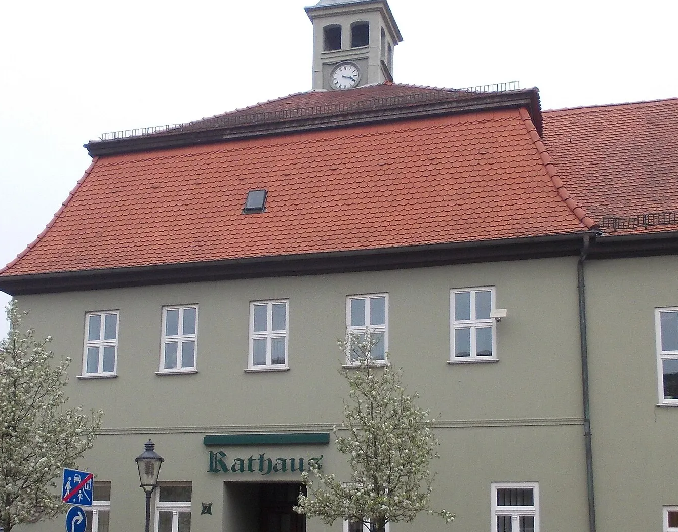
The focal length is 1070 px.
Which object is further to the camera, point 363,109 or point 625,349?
point 363,109

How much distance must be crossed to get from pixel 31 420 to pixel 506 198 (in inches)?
362

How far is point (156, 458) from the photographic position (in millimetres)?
17630

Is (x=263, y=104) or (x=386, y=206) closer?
(x=386, y=206)

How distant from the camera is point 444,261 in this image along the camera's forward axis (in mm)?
19212

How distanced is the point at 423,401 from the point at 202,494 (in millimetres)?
4521

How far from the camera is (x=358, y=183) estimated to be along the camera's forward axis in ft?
69.3

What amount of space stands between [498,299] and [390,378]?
10.2ft

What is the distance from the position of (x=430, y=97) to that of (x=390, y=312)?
17.9 ft

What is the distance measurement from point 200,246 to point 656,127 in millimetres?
9813

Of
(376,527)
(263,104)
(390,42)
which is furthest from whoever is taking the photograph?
(390,42)

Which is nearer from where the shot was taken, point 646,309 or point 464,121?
point 646,309

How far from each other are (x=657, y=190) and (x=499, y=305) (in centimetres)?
373

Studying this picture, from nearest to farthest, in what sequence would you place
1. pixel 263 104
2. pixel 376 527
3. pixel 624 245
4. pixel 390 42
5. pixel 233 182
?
pixel 376 527 → pixel 624 245 → pixel 233 182 → pixel 263 104 → pixel 390 42

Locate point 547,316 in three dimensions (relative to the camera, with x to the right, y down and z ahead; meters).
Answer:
(3.59, 0.86, 18.53)

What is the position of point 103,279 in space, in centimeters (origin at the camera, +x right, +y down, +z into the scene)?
(-468, 26, 2118)

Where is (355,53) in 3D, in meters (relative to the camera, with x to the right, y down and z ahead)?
(0.43, -5.75, 29.18)

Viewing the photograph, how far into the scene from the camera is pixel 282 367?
65.0 ft

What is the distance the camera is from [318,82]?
96.9 ft

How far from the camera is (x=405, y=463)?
1544cm

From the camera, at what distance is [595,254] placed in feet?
60.9

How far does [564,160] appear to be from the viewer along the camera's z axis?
2180 cm

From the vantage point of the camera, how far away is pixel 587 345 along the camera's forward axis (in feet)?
59.7
